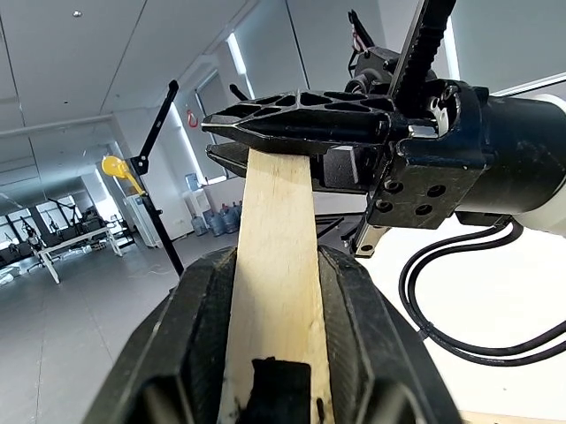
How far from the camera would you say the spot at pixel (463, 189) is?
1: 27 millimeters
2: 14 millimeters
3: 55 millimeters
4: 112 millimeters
4
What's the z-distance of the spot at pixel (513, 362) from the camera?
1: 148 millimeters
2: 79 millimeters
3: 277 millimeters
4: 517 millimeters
1
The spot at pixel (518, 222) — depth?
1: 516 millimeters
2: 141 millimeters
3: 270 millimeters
2
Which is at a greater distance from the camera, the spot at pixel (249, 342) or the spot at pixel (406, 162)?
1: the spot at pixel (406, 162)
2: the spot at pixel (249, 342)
1
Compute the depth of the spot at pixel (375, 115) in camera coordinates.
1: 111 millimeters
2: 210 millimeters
1
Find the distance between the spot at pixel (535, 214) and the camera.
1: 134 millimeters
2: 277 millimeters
1
